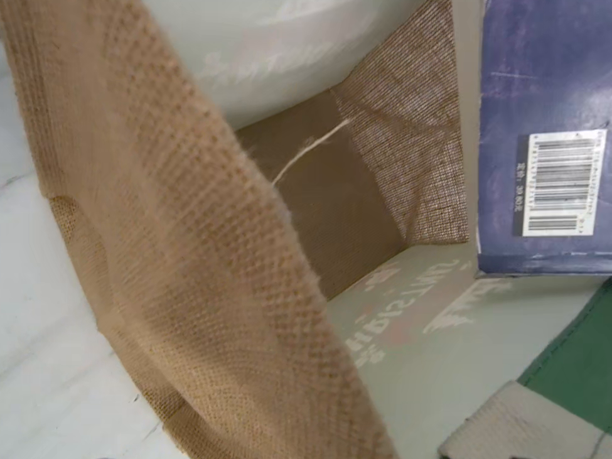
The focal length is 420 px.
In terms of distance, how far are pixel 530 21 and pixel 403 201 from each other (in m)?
0.236

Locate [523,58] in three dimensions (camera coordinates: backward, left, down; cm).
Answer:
(-14.0, -7.1, -5.2)

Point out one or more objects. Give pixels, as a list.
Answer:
- tan side wall (168,227)

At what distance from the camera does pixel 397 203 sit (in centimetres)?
37.5

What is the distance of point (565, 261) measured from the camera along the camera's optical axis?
0.496 ft

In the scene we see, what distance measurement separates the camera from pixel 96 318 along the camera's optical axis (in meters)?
0.260

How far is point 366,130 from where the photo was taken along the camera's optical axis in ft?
1.216

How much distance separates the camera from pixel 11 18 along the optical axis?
0.106 m

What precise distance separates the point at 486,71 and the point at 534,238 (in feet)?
0.187

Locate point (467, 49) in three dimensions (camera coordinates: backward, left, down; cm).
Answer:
(-15.3, -5.8, -6.0)

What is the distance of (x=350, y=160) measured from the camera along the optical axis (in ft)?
1.247

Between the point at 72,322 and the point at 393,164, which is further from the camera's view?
the point at 393,164

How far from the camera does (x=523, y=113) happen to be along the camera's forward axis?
144mm

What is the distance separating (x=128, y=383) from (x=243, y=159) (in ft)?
0.798

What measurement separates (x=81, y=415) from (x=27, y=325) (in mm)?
59

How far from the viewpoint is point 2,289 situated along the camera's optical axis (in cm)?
24.6

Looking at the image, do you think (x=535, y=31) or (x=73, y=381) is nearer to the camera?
(x=535, y=31)
